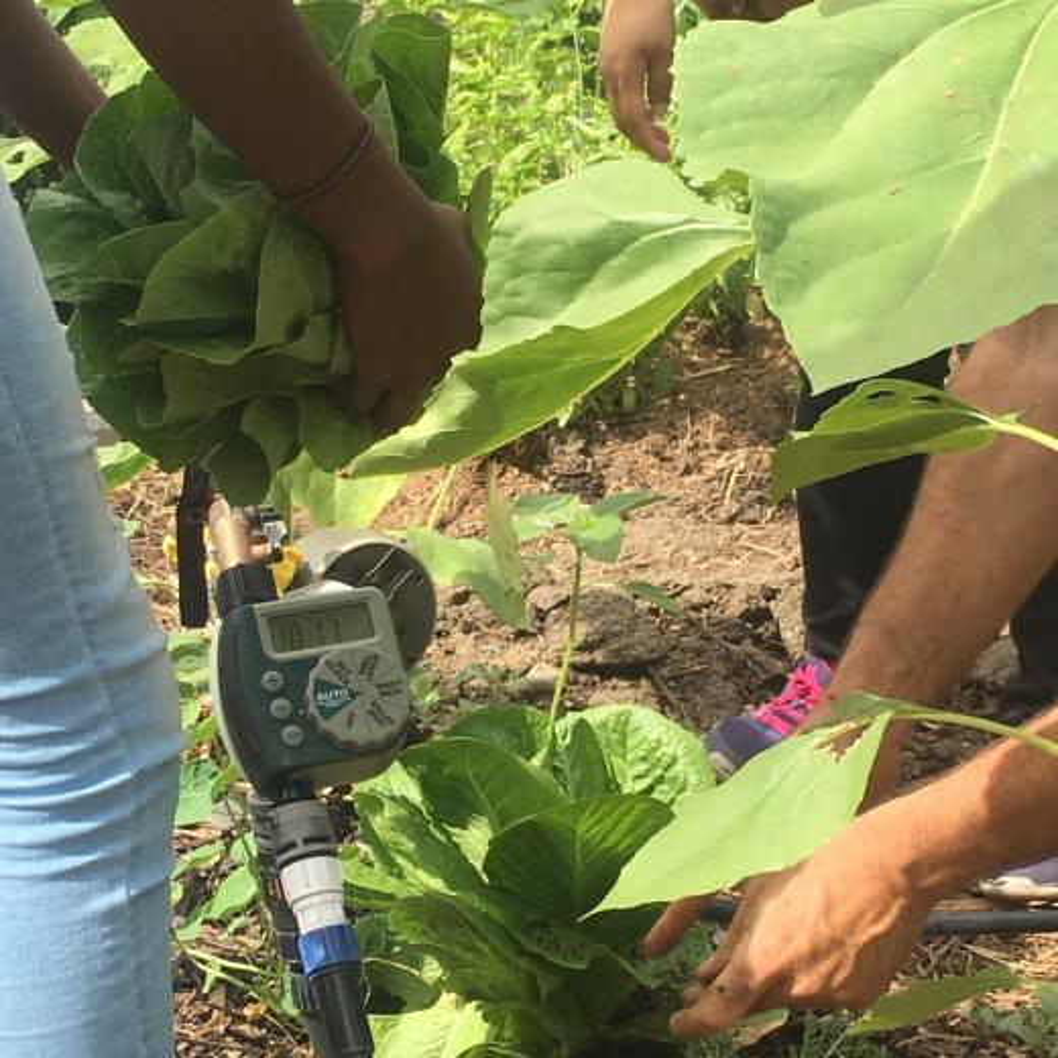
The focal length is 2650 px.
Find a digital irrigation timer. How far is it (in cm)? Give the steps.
Pixel: (316, 680)
Edge pixels: (247, 778), (407, 554)
Size in the image = sqrt((407 - 247)**2 + (778 - 554)**2) = 275 px
Real size ~ 16.1 cm
Distance from the camera = focal length * real size / size in the image = 2650 * 16.1 / 275 = 155.1 cm
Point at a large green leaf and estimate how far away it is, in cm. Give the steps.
Pixel: (566, 304)
Edge pixels: (367, 475), (688, 190)
Size in the image = sqrt((688 - 367)**2 + (475 - 190)**2) = 429 px
Real size ~ 18.5 cm
Distance from the camera = focal length * real size / size in the image = 2650 * 18.5 / 429 = 114.3 cm
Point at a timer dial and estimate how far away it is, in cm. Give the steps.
Pixel: (359, 698)
Edge pixels: (318, 664), (403, 735)
Size in the image = sqrt((403 - 318)**2 + (735 - 664)**2) = 111 px
Real size ~ 6.5 cm
Distance from the camera = focal length * real size / size in the image = 2650 * 6.5 / 111 = 155.2 cm
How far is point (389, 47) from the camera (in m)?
1.49
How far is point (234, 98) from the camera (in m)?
1.33
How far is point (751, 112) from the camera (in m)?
0.95
